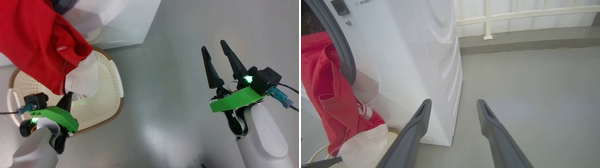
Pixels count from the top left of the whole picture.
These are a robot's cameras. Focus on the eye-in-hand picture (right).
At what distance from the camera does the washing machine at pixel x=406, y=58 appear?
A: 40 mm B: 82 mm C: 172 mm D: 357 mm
C
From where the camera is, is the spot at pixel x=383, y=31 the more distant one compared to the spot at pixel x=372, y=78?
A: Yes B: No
B
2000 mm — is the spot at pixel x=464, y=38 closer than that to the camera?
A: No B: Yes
B
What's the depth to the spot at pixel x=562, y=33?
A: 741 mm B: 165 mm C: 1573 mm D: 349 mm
A
